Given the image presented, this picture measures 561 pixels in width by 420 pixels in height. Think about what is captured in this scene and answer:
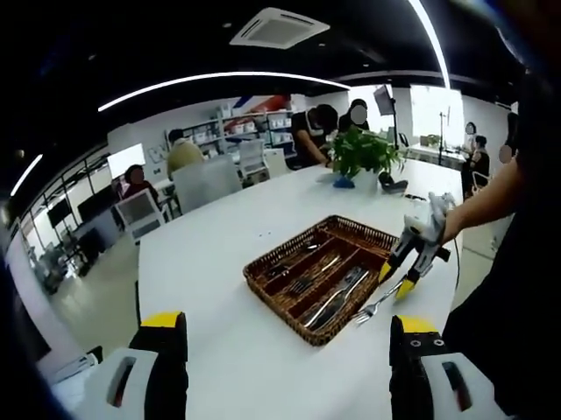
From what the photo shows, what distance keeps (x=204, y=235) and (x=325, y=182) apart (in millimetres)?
734

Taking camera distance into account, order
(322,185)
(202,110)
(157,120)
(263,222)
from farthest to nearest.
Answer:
(202,110) > (157,120) > (322,185) > (263,222)

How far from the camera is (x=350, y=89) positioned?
4.45 m

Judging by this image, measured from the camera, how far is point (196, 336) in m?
0.31

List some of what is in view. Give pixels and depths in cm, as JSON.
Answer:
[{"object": "brown wicker tray", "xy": [279, 289], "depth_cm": 40.9}, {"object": "silver fork", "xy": [374, 308], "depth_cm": 33.7}, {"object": "white table", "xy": [219, 254], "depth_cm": 57.5}, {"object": "potted plant", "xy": [364, 153], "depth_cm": 73.5}]

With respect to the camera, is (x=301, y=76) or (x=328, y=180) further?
(x=301, y=76)

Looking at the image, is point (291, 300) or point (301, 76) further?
point (301, 76)

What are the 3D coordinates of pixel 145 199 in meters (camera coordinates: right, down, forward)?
(-1.442, -0.271, 1.398)

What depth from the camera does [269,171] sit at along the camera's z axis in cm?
293.6

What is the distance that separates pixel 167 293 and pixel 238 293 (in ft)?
0.76

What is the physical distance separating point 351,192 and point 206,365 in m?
0.90

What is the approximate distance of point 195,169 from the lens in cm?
108.9

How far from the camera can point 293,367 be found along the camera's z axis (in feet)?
0.84

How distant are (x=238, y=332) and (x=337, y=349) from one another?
0.20 m

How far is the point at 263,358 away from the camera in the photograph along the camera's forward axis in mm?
274

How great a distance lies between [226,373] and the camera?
0.796 feet

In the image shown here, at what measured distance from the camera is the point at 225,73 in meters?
2.45

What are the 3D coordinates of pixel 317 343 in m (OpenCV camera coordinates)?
(0.048, 0.208, 0.279)
